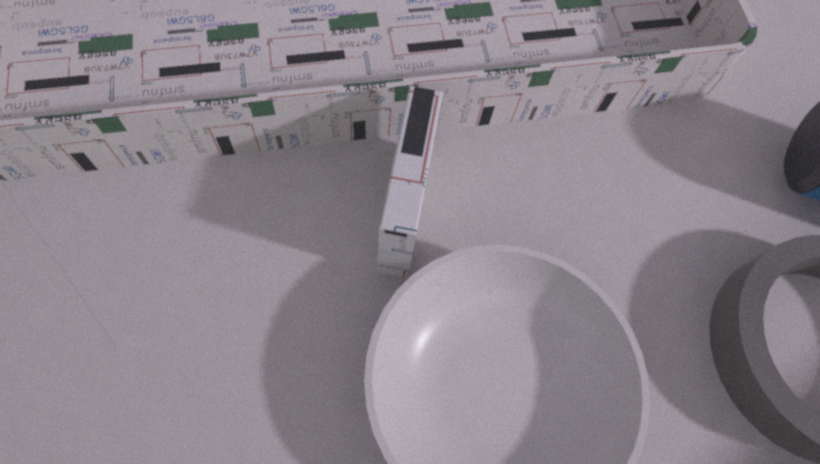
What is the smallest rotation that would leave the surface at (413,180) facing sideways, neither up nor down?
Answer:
90°.
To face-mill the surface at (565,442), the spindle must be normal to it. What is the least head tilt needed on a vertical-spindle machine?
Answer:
22°.
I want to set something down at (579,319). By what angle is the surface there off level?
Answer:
45°.
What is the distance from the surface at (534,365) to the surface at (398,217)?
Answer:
9 cm.
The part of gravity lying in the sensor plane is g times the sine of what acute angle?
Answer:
23°.
